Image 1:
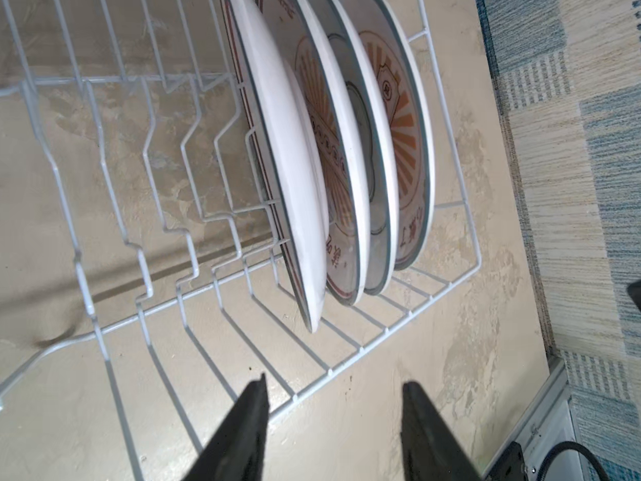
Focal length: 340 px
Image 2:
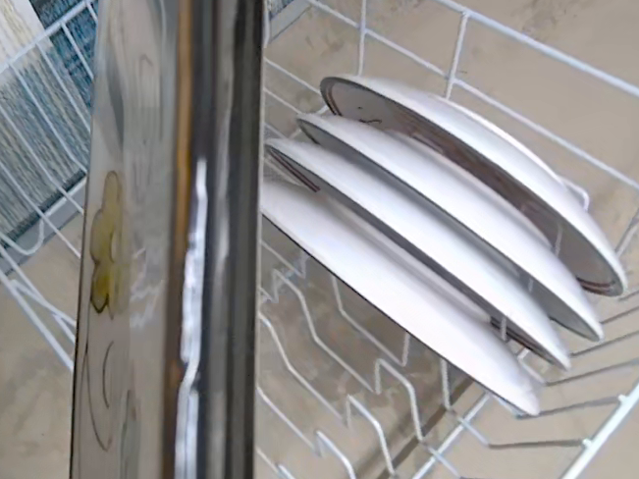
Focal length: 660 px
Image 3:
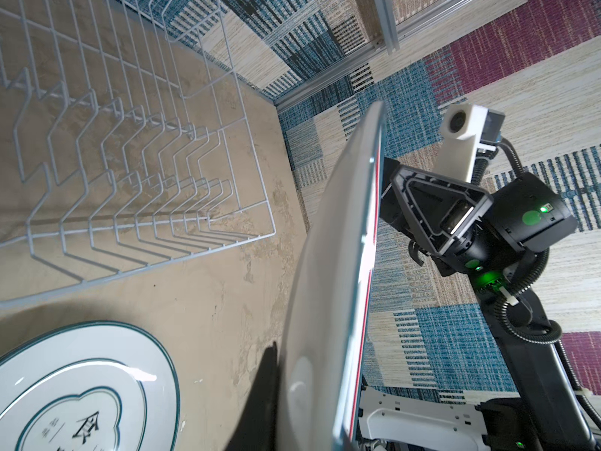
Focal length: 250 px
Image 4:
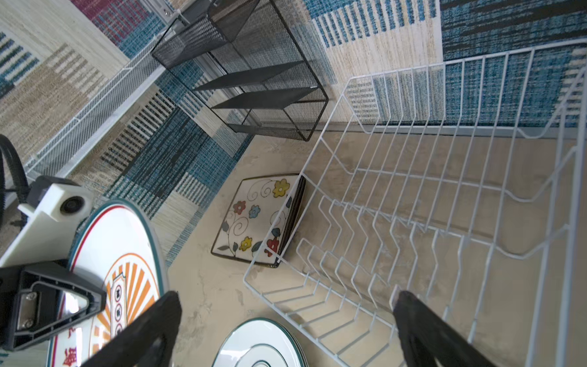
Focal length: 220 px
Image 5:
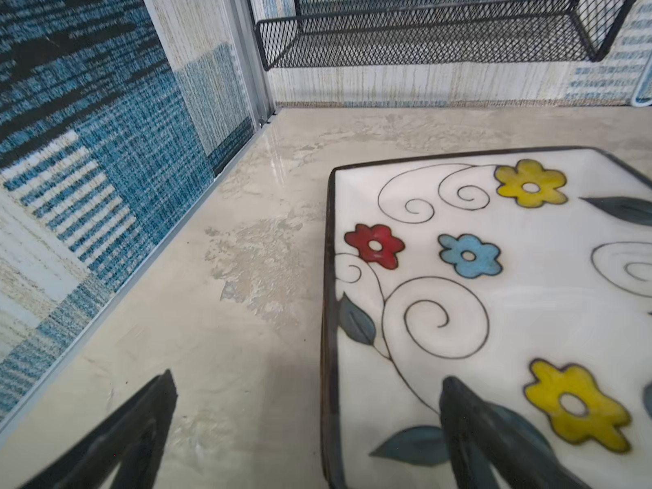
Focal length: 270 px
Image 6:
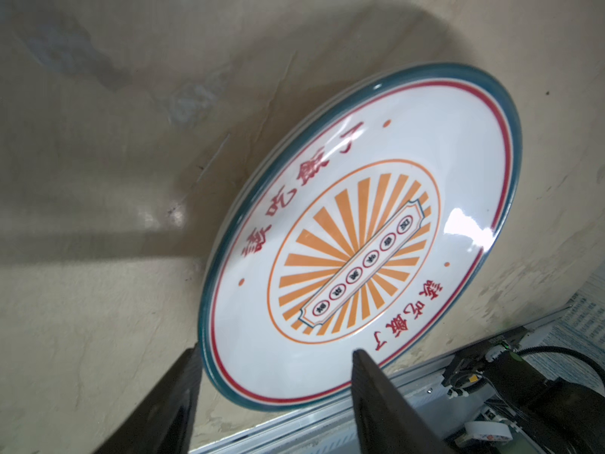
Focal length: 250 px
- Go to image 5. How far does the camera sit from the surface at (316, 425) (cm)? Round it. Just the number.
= 15
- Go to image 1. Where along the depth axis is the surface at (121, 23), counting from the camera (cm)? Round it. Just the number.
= 25
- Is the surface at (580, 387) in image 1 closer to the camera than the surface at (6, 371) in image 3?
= nope
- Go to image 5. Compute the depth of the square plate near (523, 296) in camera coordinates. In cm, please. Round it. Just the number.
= 16
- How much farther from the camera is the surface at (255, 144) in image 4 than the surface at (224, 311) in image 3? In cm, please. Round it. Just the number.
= 36
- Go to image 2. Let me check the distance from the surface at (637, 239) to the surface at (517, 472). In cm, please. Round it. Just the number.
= 18
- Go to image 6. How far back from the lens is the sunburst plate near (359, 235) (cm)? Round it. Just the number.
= 14
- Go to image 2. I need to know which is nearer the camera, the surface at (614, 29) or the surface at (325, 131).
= surface at (325, 131)
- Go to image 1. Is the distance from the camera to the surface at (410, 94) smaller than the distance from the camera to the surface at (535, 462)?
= yep
